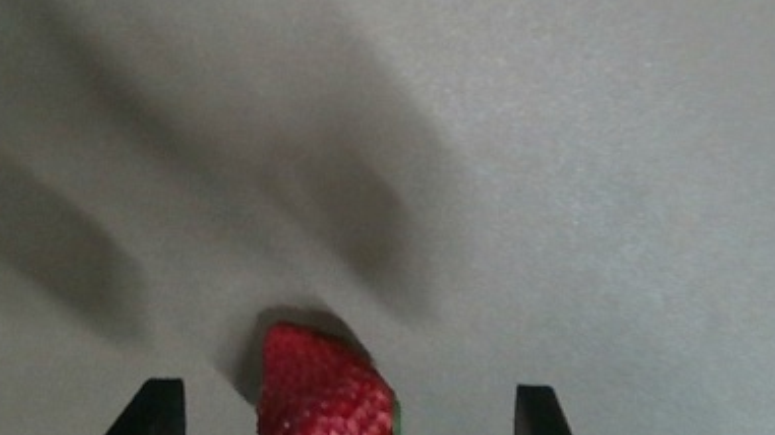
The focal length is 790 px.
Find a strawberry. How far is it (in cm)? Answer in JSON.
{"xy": [326, 409], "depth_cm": 15.9}
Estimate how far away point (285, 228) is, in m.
0.17
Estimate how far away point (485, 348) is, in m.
0.19
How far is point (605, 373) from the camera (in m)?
0.20
